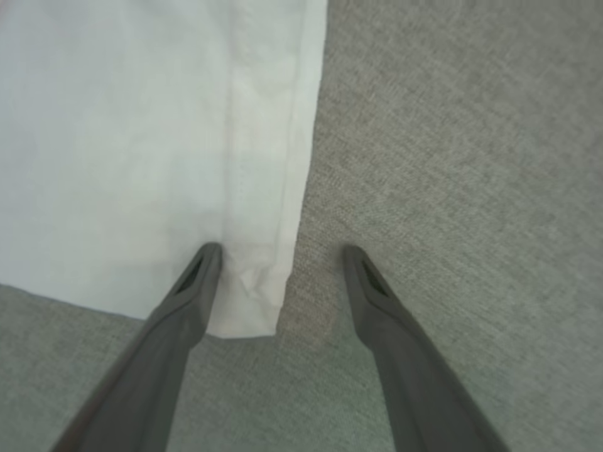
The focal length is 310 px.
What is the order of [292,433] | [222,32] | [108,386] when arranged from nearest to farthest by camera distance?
[108,386]
[222,32]
[292,433]

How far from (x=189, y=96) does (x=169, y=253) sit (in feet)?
0.171

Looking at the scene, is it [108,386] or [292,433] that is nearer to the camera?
[108,386]

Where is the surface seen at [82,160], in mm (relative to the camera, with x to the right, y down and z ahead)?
(-71, -22, 93)

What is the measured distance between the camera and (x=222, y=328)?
4.15 inches

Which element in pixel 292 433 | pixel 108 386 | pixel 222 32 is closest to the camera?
pixel 108 386

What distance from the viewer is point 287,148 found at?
0.323ft

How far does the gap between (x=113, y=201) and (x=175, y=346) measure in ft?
0.181

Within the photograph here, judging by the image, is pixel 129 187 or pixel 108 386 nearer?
pixel 108 386

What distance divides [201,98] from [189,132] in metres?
0.011

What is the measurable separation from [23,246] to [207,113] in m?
0.078

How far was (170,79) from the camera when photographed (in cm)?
9.3

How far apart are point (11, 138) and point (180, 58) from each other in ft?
0.207

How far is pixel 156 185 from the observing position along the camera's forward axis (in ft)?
0.317

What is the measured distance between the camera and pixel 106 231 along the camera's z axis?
97mm

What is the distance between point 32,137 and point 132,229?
4.5 cm

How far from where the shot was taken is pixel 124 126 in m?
0.094

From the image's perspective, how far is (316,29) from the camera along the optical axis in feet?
0.316

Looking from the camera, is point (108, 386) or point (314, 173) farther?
point (314, 173)

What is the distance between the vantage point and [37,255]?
0.096 metres

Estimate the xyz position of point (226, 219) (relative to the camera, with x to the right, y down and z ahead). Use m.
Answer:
(-0.025, -0.002, 0.100)

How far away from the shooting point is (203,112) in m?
0.095

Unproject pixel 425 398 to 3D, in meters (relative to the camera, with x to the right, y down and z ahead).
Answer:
(0.025, 0.035, 0.064)
